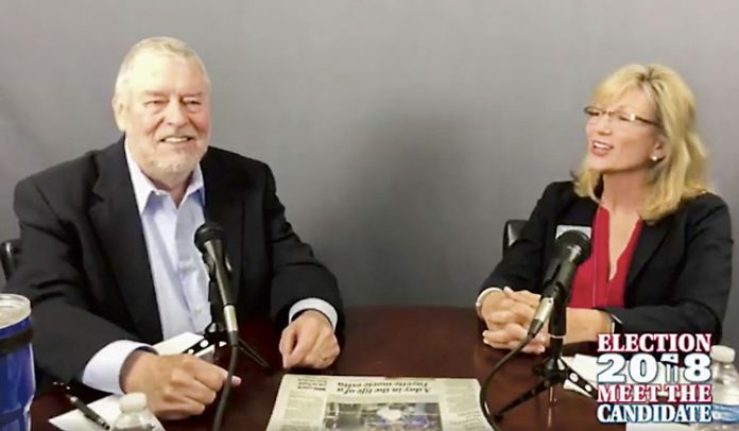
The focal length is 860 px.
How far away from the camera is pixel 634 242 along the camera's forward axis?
6.98ft

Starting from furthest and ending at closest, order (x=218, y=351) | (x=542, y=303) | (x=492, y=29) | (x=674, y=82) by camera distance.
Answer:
1. (x=492, y=29)
2. (x=674, y=82)
3. (x=218, y=351)
4. (x=542, y=303)

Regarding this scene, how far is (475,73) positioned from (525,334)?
104 cm

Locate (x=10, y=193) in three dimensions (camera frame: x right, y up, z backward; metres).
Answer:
(-1.11, 0.07, -2.66)

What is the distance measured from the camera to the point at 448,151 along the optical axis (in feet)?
8.54

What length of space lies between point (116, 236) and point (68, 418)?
556 millimetres

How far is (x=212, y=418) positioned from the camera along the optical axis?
142 centimetres

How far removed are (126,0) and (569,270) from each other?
173cm

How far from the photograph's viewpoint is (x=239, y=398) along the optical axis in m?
1.51

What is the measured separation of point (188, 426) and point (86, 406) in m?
0.18

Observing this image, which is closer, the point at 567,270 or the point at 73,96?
the point at 567,270

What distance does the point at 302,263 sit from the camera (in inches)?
80.7

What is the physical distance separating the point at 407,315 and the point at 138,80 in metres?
0.81

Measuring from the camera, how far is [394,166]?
263 centimetres

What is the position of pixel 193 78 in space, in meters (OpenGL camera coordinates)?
(-0.40, 0.31, -1.93)

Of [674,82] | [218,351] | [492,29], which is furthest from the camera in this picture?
[492,29]

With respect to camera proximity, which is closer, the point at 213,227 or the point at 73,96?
the point at 213,227

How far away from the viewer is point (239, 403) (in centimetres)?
148

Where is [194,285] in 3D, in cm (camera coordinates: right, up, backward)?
(-41, -16, -199)

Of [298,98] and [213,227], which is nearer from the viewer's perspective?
[213,227]

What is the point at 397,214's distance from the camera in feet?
8.77

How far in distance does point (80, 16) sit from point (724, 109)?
6.28ft

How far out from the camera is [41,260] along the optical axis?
1.75m
